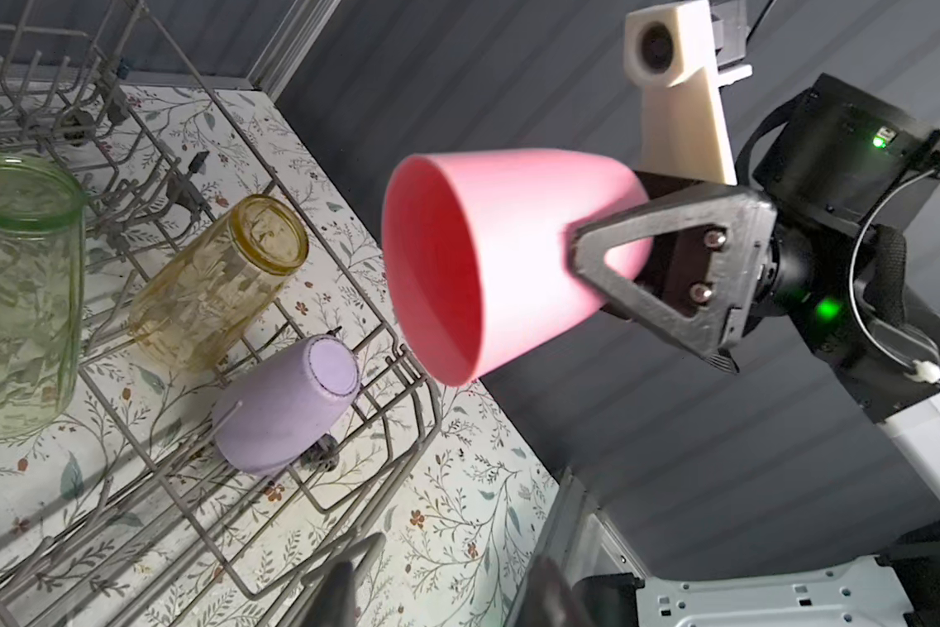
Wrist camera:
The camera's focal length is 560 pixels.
Seen from the wrist camera, if the lilac cup located at 283,403 were carried over to a box held by the gripper, which way would the lilac cup located at 283,403 move, right or left?
=> right
Suppose the image were accidentally flipped top-to-bottom. On which side of centre would the lilac cup located at 283,403 then be, left or right?
=> left
Suppose the lilac cup located at 283,403 and the pink cup located at 480,213 were aligned directly in front of the lens, one behind the other. Which would be hidden, the pink cup located at 480,213 or the lilac cup located at 283,403?
=> the lilac cup
